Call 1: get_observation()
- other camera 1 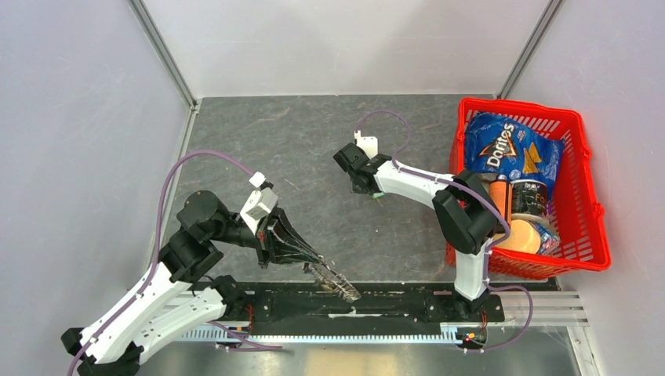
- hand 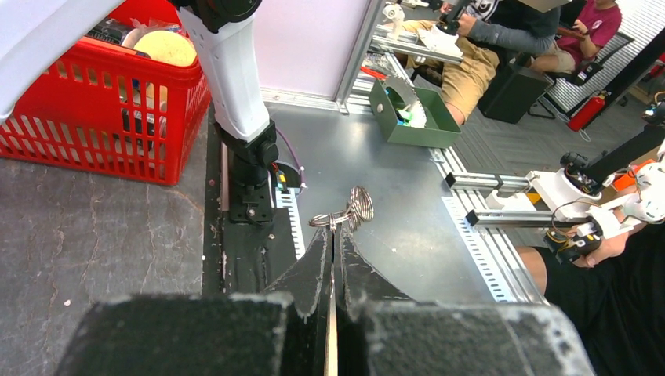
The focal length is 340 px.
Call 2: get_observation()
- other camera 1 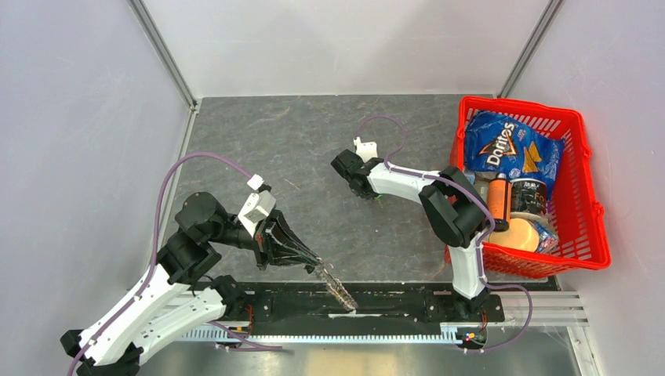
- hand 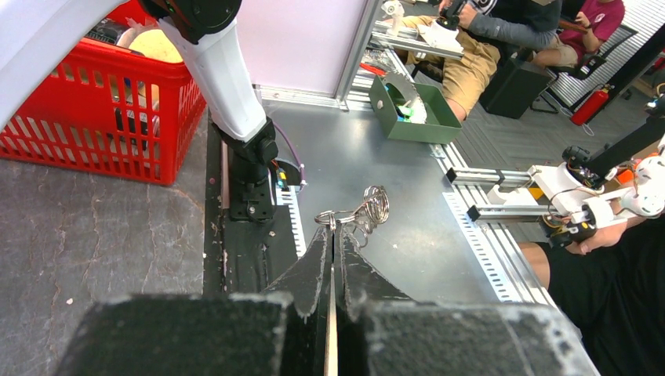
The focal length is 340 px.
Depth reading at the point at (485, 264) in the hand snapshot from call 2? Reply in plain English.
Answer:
The camera's distance to the point at (485, 264) in the hand snapshot from call 2 comes out to 651 mm.
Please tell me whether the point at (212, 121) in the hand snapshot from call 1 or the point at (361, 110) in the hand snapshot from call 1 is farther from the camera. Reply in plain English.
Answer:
Between the point at (212, 121) in the hand snapshot from call 1 and the point at (361, 110) in the hand snapshot from call 1, the object deeper in the scene is the point at (361, 110) in the hand snapshot from call 1.
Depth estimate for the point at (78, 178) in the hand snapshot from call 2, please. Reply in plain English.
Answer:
The camera sees the point at (78, 178) in the hand snapshot from call 2 at a depth of 517 mm.
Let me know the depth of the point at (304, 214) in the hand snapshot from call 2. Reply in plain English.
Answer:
The point at (304, 214) in the hand snapshot from call 2 lies at roughly 601 mm from the camera.
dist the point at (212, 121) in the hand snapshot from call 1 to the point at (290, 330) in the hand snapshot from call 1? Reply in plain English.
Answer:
The 3D distance between the point at (212, 121) in the hand snapshot from call 1 and the point at (290, 330) in the hand snapshot from call 1 comes to 727 mm.
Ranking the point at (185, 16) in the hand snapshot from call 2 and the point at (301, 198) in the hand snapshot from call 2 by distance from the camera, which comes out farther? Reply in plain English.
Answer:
Comparing how far the point at (185, 16) in the hand snapshot from call 2 and the point at (301, 198) in the hand snapshot from call 2 are from the camera, the farther is the point at (301, 198) in the hand snapshot from call 2.
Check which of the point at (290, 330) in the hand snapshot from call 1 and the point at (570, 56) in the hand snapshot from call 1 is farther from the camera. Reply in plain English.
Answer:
Measured from the camera, the farther of the point at (290, 330) in the hand snapshot from call 1 and the point at (570, 56) in the hand snapshot from call 1 is the point at (570, 56) in the hand snapshot from call 1.
